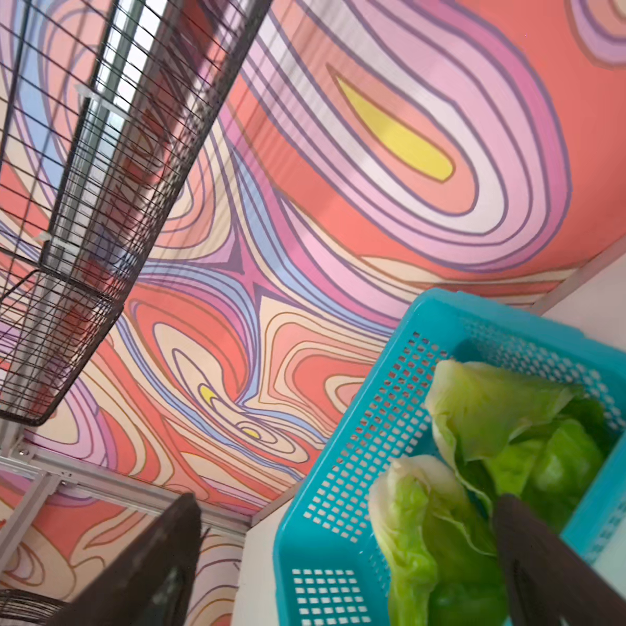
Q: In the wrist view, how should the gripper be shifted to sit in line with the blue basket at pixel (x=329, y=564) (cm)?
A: Move the gripper 2 cm to the left and 35 cm down.
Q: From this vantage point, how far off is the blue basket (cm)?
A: Maybe 41 cm.
